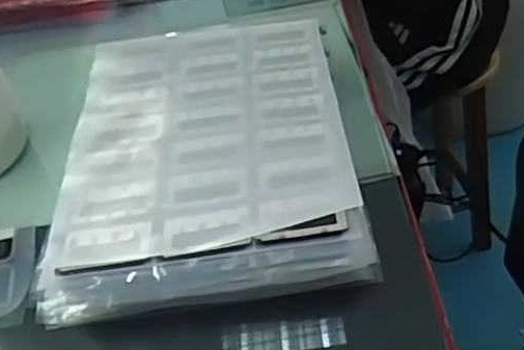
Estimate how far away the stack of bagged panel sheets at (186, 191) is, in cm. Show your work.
Opposite edges: (34, 290), (374, 241)
Physical size ≈ 26.3 cm
Size in the image = √((374 - 34)² + (290 - 241)²) = 344 px
Focal length ≈ 670 px
Depth = focal length · physical size / size in the image = 670 · 26.3 / 344 = 51.2 cm
